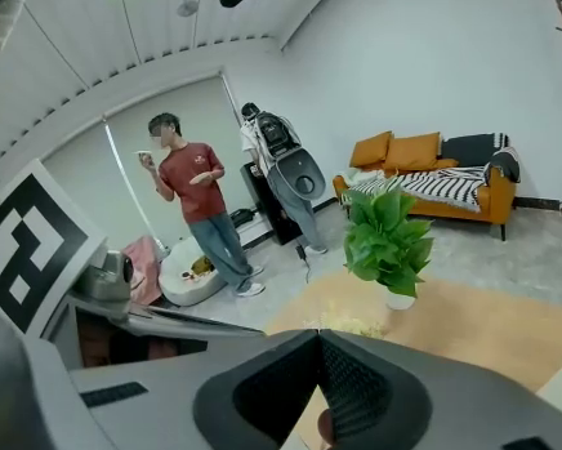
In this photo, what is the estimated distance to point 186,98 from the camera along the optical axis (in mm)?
2471

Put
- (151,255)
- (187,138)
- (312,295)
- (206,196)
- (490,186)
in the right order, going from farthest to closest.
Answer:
1. (187,138)
2. (151,255)
3. (206,196)
4. (490,186)
5. (312,295)

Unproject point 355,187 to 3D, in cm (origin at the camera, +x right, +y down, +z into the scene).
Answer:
(77.1, -40.6, 195.8)

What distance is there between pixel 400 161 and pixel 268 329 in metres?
1.764

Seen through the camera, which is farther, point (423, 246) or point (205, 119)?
point (205, 119)

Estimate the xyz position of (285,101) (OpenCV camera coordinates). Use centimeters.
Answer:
(0.8, -184.4, 271.0)

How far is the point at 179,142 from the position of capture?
143.4 cm

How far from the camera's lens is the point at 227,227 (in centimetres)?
173.0

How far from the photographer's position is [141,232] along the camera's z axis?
2492mm

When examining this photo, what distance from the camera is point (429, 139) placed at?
134.9 cm

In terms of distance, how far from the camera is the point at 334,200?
10.057 feet

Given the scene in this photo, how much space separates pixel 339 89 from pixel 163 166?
6.859ft

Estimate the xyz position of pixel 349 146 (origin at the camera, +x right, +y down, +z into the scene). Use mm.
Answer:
(865, -1043, 2366)

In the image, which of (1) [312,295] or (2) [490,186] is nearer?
(1) [312,295]

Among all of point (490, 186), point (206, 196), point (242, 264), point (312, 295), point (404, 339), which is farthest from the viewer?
point (242, 264)

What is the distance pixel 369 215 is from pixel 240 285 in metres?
1.639

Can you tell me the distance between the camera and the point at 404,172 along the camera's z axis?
1583 millimetres

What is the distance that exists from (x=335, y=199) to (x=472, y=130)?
2.154 metres

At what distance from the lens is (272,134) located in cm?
159.1

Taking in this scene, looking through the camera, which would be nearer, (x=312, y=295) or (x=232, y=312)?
(x=312, y=295)

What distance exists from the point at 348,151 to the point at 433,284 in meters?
2.386

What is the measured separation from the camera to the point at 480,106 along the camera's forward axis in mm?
899

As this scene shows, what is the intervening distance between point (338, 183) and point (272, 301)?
1.376 meters
